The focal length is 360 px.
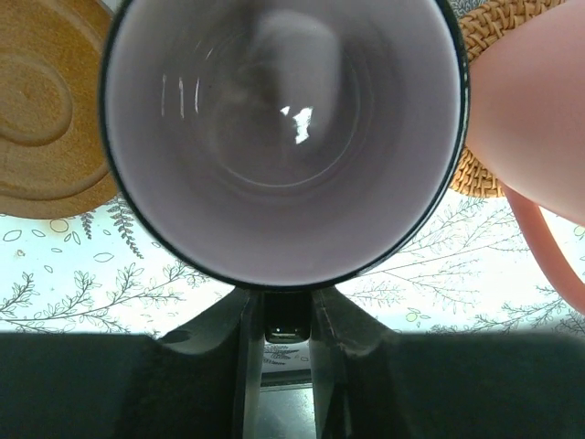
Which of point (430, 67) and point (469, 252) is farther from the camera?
point (469, 252)

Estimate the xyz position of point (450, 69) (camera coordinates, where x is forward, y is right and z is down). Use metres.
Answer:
(0.083, 0.037, -0.036)

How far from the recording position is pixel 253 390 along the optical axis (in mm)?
107

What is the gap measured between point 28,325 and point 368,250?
211 mm

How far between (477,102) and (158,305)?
19.6cm

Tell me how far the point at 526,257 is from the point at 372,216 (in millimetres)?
173

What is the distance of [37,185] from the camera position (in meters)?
0.165

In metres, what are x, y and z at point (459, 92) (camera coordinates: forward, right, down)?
(0.084, 0.039, -0.031)

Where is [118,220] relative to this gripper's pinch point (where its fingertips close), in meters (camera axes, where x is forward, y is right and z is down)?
(0.036, -0.089, -0.021)

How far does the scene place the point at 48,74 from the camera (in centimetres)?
15.0

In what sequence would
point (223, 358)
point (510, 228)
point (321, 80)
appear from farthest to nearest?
1. point (510, 228)
2. point (321, 80)
3. point (223, 358)

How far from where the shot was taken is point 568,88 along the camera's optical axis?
10.0 centimetres

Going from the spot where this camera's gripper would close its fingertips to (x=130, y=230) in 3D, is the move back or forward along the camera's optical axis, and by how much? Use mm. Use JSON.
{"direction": "forward", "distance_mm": 39}

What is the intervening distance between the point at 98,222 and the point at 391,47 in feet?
0.537

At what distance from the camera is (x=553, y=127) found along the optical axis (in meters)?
0.105

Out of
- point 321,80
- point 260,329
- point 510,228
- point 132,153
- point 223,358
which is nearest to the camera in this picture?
point 223,358

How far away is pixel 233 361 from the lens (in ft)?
0.232

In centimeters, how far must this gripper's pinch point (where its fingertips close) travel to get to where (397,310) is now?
11.1

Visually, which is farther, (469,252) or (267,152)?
(469,252)

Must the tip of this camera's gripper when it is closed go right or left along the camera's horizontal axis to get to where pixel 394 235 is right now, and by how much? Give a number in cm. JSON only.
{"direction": "right", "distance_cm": 3.1}

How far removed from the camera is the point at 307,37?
131 millimetres

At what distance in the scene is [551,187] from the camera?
11.5 centimetres

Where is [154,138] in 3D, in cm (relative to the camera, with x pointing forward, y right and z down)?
(9.5, -3.8, -2.3)

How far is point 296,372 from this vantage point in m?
0.238

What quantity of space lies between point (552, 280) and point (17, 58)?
242mm

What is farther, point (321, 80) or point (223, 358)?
point (321, 80)

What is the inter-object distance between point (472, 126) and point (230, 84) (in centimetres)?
10.9
